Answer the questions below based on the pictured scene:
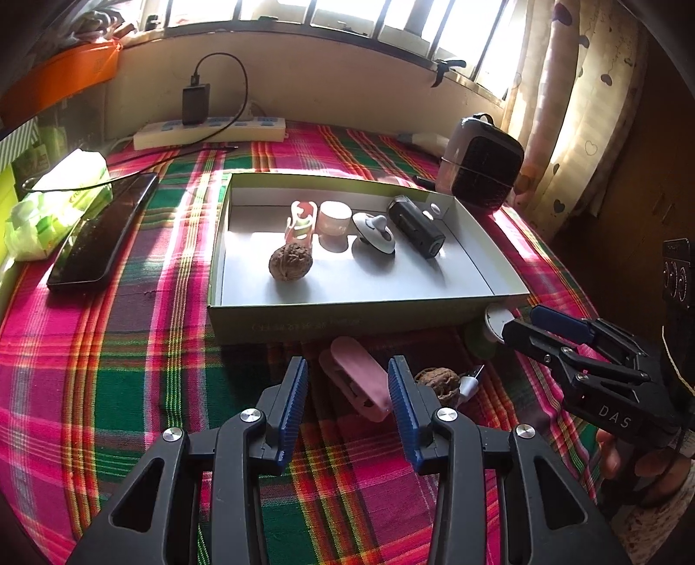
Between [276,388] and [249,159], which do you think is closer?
[276,388]

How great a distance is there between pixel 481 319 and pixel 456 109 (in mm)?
592

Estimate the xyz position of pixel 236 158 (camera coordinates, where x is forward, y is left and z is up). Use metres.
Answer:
(0.293, 0.144, 0.178)

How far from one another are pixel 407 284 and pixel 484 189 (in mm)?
227

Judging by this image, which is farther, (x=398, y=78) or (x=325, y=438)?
(x=398, y=78)

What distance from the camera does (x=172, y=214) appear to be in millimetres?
200

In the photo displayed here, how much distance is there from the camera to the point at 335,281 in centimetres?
19.4

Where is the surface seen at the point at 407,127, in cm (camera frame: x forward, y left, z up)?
(52.7, -14.0, 39.2)

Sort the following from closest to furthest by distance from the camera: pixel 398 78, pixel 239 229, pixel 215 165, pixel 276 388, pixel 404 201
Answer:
pixel 276 388 < pixel 239 229 < pixel 404 201 < pixel 215 165 < pixel 398 78

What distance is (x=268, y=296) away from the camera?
0.170 meters

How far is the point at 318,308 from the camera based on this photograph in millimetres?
132

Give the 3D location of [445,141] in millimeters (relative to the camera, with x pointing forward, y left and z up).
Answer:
(464, -203, 321)

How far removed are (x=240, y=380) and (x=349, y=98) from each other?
558mm

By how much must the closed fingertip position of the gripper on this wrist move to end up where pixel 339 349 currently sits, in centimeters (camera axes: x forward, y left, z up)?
(0.3, 0.4, 0.8)

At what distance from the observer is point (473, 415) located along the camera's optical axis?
5.94 inches

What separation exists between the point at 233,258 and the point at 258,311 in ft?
0.267

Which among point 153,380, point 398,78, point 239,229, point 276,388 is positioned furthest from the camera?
point 398,78

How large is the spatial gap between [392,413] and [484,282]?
0.561 feet

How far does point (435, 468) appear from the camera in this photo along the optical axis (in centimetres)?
6.3

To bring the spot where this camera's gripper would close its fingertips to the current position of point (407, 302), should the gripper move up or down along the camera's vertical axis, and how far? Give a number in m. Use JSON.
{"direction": "up", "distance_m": 0.031}

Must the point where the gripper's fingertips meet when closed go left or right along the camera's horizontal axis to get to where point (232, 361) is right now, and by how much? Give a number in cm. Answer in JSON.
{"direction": "left", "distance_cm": 6.5}

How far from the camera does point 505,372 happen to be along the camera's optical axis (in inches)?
7.12

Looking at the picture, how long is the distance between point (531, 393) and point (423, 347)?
0.359ft

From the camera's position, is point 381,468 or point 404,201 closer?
point 381,468

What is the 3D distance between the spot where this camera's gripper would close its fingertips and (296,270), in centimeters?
7.0

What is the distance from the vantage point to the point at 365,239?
0.757 feet

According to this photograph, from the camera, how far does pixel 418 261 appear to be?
23.6 cm
